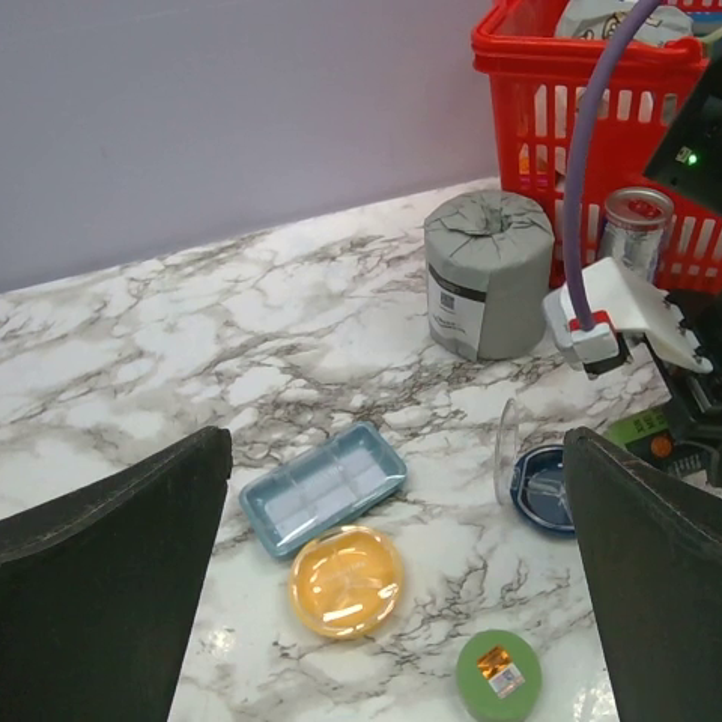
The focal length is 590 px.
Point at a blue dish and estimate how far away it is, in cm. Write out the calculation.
Position in the image: (318, 492)
Opposite edges: (254, 529), (392, 448)
Apparent size = √((392 − 254)² + (529 − 448)²) = 160 px
Actual size ≈ 11.5 cm
Depth = focal length × actual size / apparent size = 590 × 11.5 / 160 = 42.4 cm
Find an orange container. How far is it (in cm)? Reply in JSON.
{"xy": [539, 71], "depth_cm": 41.9}
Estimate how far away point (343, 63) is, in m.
0.628
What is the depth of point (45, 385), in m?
0.552
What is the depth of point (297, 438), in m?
0.488
